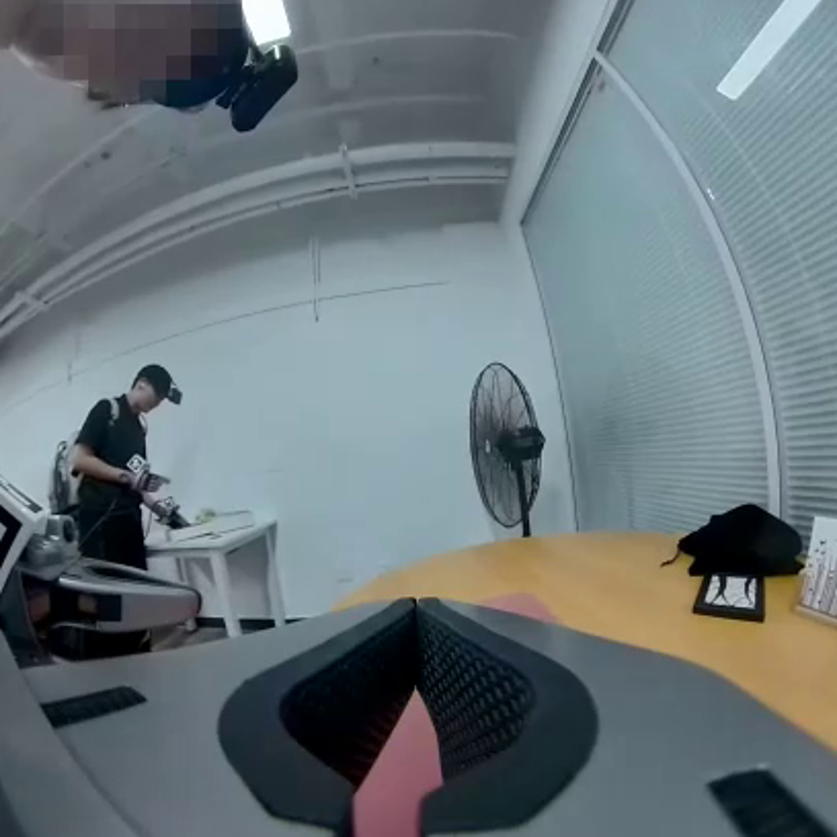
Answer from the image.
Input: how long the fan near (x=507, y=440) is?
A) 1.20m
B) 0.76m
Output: B
